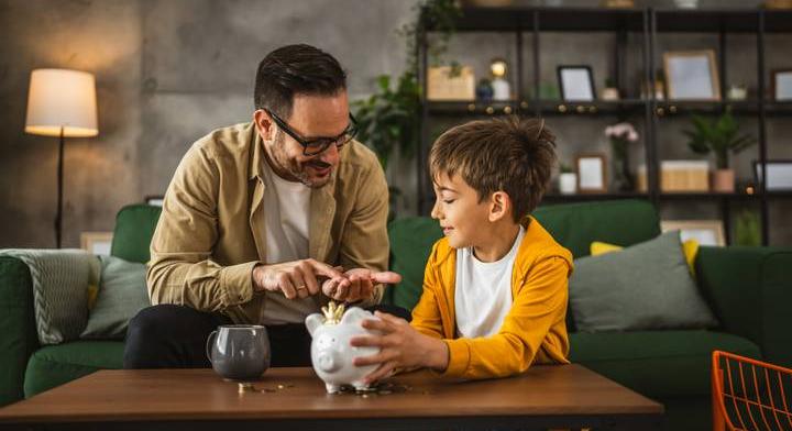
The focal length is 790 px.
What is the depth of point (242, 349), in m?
1.28
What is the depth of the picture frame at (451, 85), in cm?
444.1
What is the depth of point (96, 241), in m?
4.33
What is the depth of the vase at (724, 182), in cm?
455.5
